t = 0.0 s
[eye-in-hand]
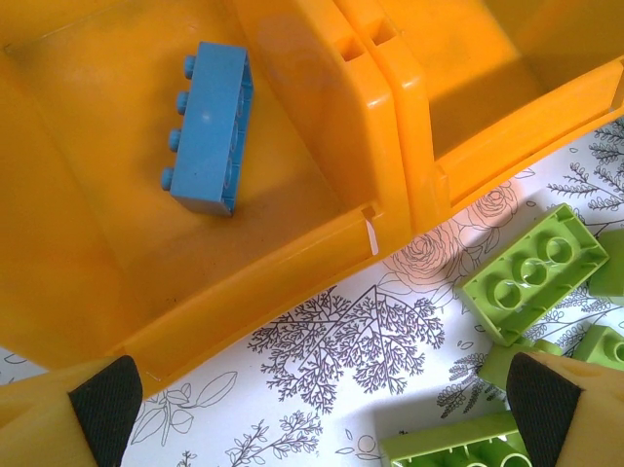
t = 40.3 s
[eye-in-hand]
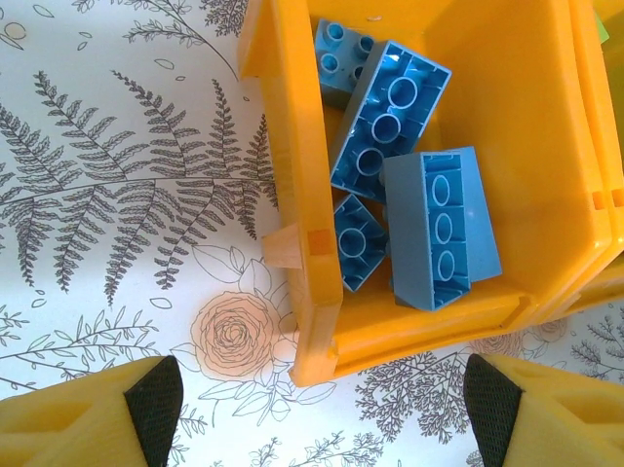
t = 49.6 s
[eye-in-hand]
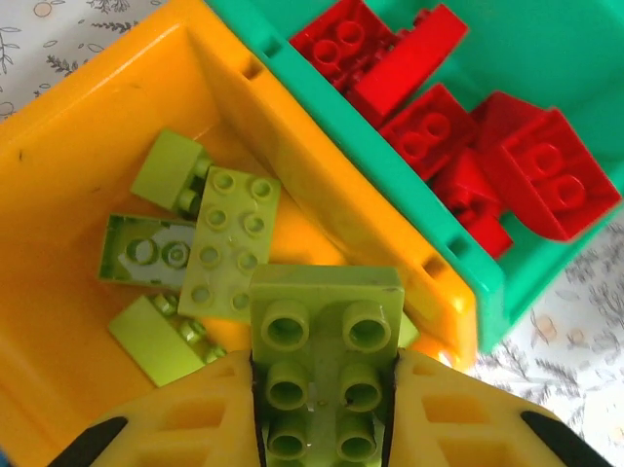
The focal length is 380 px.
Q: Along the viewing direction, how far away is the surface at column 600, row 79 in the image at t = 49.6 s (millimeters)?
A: 157 mm
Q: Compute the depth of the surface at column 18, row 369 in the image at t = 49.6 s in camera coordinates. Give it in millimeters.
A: 106 mm
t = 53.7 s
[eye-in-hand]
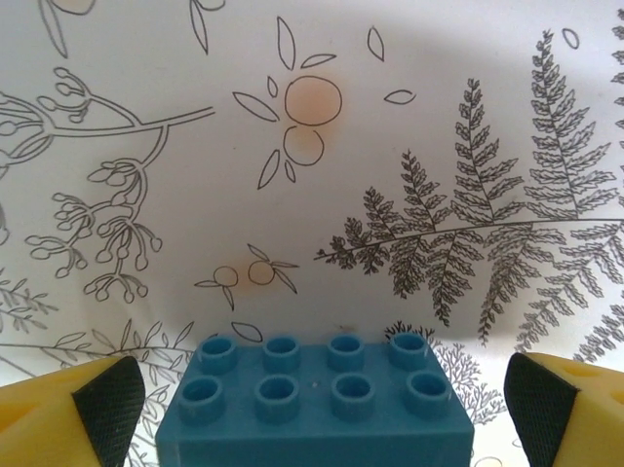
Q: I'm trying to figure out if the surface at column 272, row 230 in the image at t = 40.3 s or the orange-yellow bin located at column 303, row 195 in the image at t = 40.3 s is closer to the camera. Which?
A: the orange-yellow bin located at column 303, row 195 in the image at t = 40.3 s
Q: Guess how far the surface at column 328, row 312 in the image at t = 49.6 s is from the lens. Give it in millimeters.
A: 79 mm
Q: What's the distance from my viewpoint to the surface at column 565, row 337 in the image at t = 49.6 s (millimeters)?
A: 205 mm
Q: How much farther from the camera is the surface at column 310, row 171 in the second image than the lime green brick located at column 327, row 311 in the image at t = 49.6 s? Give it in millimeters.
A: 30 mm
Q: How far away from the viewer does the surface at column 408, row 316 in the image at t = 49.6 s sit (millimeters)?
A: 167 mm
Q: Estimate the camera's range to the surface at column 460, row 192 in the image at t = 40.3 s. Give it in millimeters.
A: 166 mm
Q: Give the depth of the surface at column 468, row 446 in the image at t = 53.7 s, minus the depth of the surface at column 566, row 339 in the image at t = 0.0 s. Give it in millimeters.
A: -98 mm
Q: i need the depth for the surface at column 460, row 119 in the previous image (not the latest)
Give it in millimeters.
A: 182 mm
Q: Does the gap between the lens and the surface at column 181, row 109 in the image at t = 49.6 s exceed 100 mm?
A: yes
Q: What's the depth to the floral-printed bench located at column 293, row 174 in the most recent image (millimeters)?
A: 90 mm
